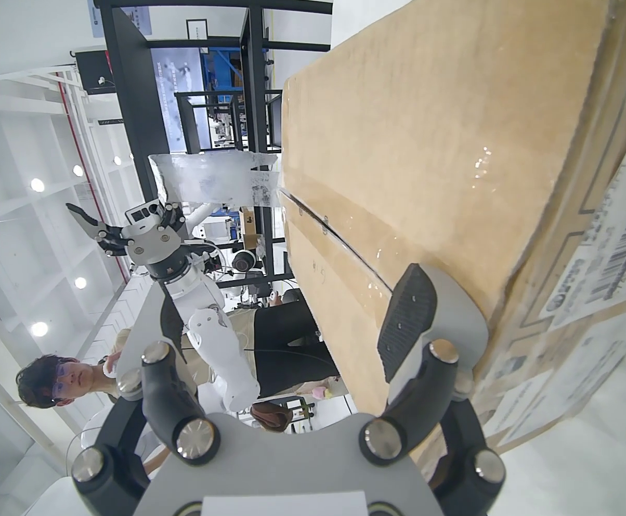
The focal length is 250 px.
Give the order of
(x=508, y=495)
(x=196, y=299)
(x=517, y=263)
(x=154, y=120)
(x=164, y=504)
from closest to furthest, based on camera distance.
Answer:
(x=164, y=504), (x=517, y=263), (x=508, y=495), (x=196, y=299), (x=154, y=120)

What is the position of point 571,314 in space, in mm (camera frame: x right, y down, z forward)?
(86, 19, 82)

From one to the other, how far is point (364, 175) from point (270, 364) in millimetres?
843

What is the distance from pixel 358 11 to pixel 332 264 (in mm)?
436

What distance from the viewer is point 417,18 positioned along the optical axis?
8.7 centimetres

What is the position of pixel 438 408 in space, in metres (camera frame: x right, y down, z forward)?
(0.031, 0.038, 0.064)

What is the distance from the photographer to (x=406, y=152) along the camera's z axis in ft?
0.35

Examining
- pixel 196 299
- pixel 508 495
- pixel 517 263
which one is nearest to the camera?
pixel 517 263

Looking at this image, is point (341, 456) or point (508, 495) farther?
point (508, 495)

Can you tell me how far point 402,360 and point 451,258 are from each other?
4.0cm

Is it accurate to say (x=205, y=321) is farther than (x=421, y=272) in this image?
Yes

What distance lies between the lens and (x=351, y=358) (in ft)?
0.69

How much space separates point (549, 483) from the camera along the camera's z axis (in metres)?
0.20

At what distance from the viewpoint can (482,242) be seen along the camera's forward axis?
0.258 feet

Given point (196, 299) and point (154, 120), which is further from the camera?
point (154, 120)

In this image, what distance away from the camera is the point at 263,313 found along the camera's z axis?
94.2 cm

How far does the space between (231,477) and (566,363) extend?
0.453 feet

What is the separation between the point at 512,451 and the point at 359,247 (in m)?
0.27

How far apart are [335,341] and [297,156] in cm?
18.9

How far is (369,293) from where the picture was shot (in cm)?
16.2

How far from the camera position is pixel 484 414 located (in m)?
0.10

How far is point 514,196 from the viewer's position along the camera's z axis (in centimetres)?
6.8

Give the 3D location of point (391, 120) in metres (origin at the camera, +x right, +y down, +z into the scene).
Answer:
(0.036, -0.062, 0.114)
